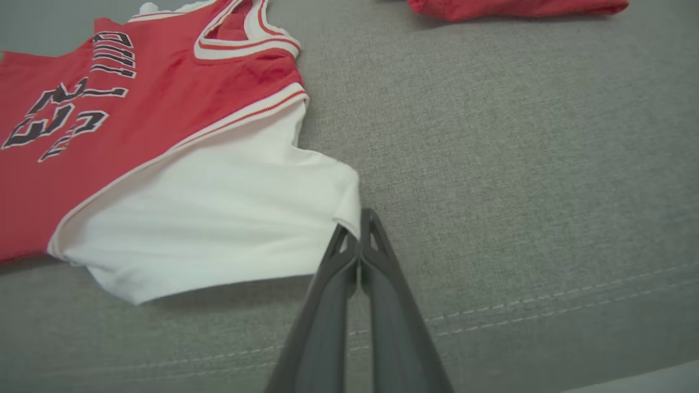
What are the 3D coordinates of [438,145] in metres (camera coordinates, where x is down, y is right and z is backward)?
(-0.027, 0.046, -0.141)

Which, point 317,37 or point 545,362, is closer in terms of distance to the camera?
point 545,362

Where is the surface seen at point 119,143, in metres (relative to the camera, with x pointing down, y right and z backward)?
(-0.034, -0.149, -0.171)

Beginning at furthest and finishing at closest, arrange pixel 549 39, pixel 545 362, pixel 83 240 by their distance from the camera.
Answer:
1. pixel 549 39
2. pixel 83 240
3. pixel 545 362

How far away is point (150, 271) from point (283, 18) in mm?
238

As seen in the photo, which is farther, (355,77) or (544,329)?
(355,77)

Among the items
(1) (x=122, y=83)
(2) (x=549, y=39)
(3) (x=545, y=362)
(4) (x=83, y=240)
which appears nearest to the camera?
(3) (x=545, y=362)

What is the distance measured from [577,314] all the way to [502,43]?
0.165 m

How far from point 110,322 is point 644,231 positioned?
250mm

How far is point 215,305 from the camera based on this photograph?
0.405 ft

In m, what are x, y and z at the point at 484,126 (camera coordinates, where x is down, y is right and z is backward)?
(-0.037, 0.072, -0.143)

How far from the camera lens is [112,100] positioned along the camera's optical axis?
19.9 centimetres

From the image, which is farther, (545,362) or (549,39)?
(549,39)

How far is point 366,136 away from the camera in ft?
0.501

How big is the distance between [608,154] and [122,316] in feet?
0.823

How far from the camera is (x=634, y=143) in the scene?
0.127 m

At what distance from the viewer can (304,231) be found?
123 mm

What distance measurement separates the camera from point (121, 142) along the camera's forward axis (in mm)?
171

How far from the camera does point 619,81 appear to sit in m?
0.144

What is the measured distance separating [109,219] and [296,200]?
0.101 meters

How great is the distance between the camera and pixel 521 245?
11.5cm

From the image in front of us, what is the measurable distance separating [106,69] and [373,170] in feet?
0.812

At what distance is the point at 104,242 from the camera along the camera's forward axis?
5.26 inches
